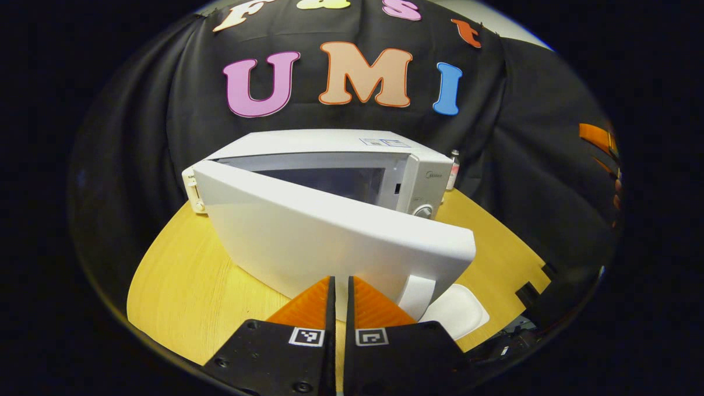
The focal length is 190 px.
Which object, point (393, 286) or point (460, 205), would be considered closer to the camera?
point (393, 286)

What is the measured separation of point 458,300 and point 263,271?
1.147ft

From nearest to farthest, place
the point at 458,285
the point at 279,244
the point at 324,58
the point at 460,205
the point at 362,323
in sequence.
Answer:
1. the point at 362,323
2. the point at 279,244
3. the point at 458,285
4. the point at 324,58
5. the point at 460,205

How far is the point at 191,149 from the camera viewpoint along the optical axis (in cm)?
52.1

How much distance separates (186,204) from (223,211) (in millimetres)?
509

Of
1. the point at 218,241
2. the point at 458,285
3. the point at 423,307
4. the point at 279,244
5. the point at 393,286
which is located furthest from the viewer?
the point at 218,241

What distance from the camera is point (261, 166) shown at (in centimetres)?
23.7

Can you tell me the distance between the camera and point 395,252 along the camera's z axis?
0.369 ft

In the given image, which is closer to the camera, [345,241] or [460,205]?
[345,241]

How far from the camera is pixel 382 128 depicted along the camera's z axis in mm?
641

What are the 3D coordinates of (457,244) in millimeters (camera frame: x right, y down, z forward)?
(67, 33, 102)

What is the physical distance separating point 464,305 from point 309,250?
325mm

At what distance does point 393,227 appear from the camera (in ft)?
0.373

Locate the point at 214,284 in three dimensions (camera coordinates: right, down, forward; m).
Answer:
(-0.261, 0.189, 0.248)

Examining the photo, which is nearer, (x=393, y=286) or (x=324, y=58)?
(x=393, y=286)

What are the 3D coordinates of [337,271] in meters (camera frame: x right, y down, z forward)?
(-0.012, 0.070, 0.145)

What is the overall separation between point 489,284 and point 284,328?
0.438m

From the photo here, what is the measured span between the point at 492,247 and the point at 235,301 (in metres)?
0.625

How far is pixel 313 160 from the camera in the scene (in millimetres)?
254

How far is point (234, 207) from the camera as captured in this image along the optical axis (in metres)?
0.168

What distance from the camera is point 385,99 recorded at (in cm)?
57.7

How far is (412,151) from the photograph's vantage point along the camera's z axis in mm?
285

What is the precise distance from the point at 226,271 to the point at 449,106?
96.9 cm
